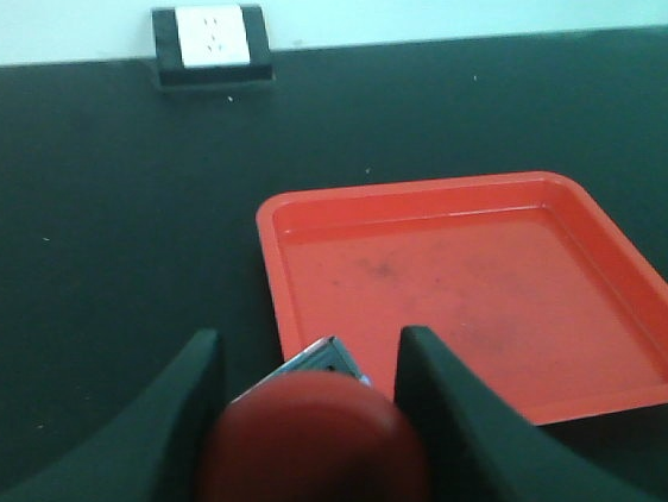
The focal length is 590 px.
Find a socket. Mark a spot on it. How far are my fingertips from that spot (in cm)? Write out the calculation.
Where the fingertips would meet: pixel (316, 369), depth ≈ 12.0 cm
Socket: pixel (206, 44), depth ≈ 75.7 cm
Ahead = object depth − fingertip depth = 75.7 − 12.0 = 63.7 cm
Right of the fingertips ≈ -14.1 cm
Down from the fingertips ≈ -25.9 cm
Distance = √(ahead² + right² + down²) = √(63.7² + (-14.1)² + (-25.9)²) = 70.2 cm
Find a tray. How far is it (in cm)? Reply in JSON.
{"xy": [512, 264], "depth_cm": 54.6}
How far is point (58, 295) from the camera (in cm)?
48.9
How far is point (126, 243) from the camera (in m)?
0.54
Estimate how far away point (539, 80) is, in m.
0.83
